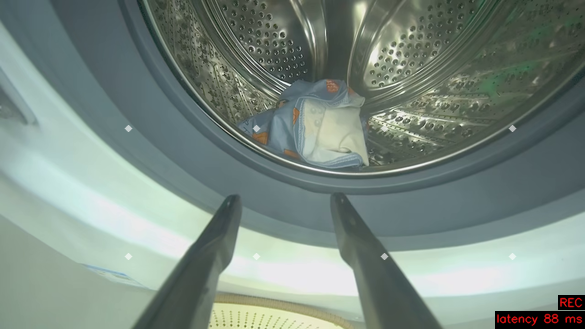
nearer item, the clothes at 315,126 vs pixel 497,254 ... pixel 497,254
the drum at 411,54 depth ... 37.2 centimetres
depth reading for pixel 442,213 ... 18.1 centimetres
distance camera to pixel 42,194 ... 12.2 centimetres
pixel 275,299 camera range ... 27.0 centimetres
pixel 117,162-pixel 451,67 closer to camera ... pixel 117,162
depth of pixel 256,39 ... 37.4 centimetres
